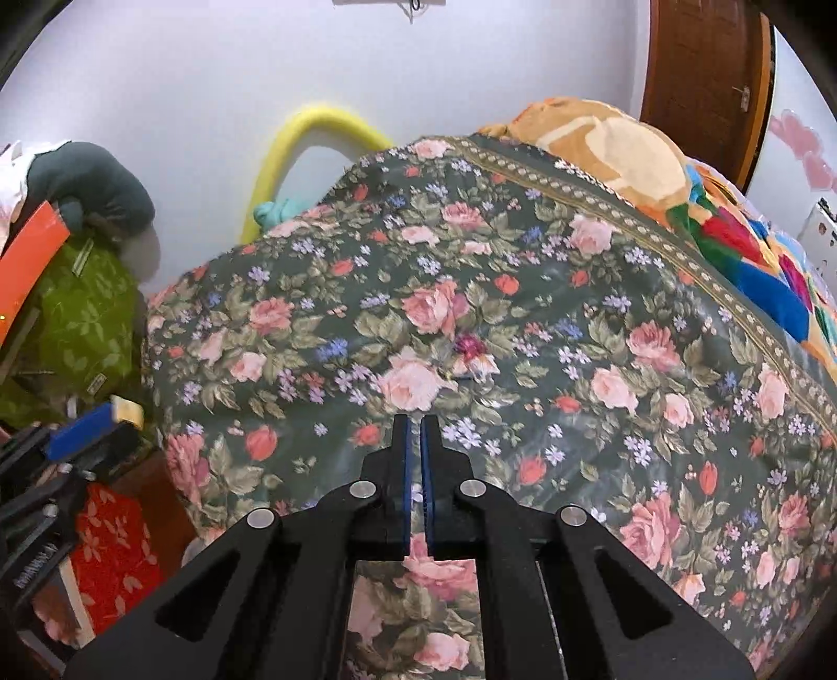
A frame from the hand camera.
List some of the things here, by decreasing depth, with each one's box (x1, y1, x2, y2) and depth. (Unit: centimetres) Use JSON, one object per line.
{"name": "yellow foam tube", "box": [240, 105, 394, 244], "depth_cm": 77.5}
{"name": "turquoise toy", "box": [253, 198, 312, 232], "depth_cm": 73.4}
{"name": "floral fabric cover", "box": [145, 135, 837, 680], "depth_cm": 26.7}

